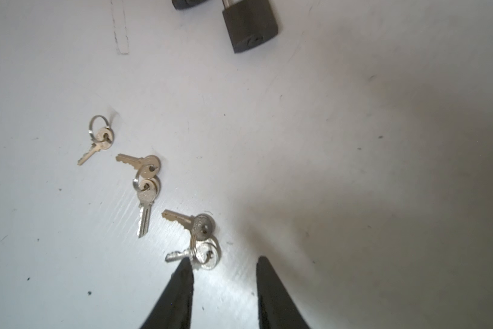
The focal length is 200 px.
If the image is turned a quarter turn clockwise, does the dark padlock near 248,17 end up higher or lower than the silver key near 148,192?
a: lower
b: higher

a: lower

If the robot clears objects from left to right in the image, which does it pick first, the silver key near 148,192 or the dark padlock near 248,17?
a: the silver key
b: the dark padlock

a: the silver key

